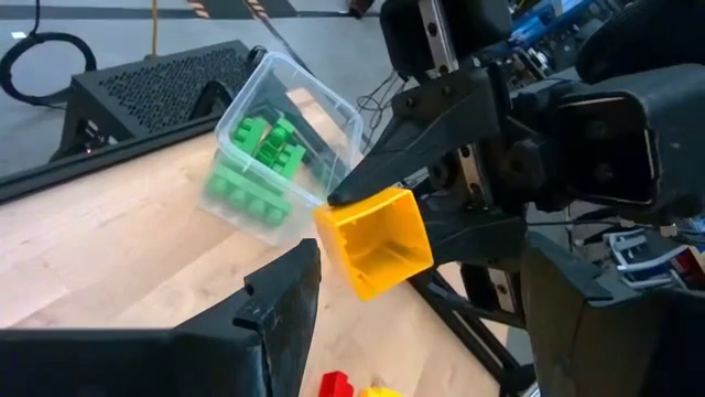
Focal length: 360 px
Operator: Please tell me the depth of pixel (658, 214) as seen from the camera.
Robot: Depth: 14cm.
Operator: Pixel (273, 34) is how far from the camera?
Robot: Roughly 248cm.
Operator: Who's closer to the camera, pixel (480, 280) or pixel (216, 192)?
Robot: Closer: pixel (480, 280)
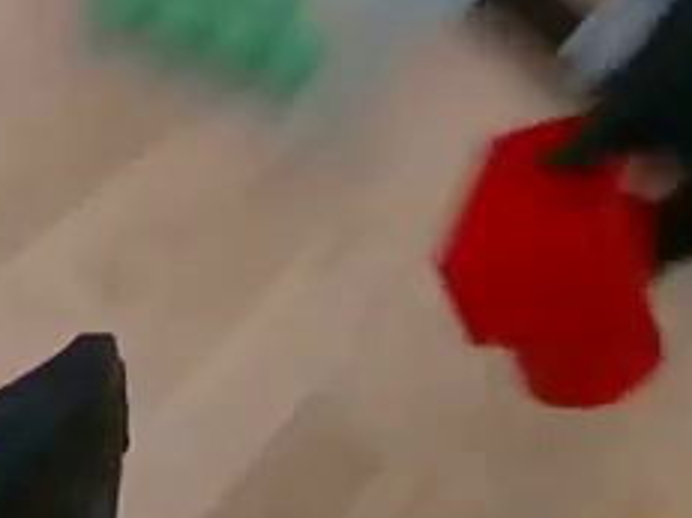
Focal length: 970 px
Operator: Please tell me the depth of pixel (151, 324) as seen from the camera.
Robot: Depth: 44cm.
Operator: Pixel (244, 151) is how far from the camera?
Robot: Roughly 51cm.
Operator: Who's closer to the camera, pixel (513, 211) or pixel (684, 408)?
Robot: Closer: pixel (513, 211)
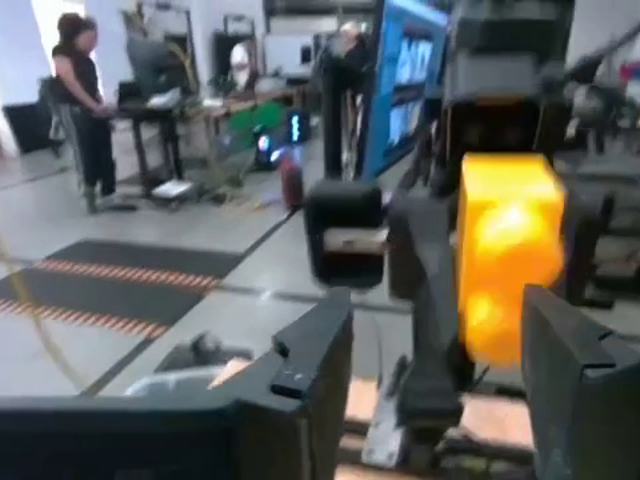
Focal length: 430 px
Operator: Please tell me the depth of pixel (126, 294) as seen from the camera.
Robot: Depth: 278cm.
Operator: Pixel (456, 291) is how far from the camera?
Robot: Roughly 17cm.
Operator: Who's closer to the camera, pixel (268, 203) or pixel (298, 258)?
Robot: Closer: pixel (298, 258)
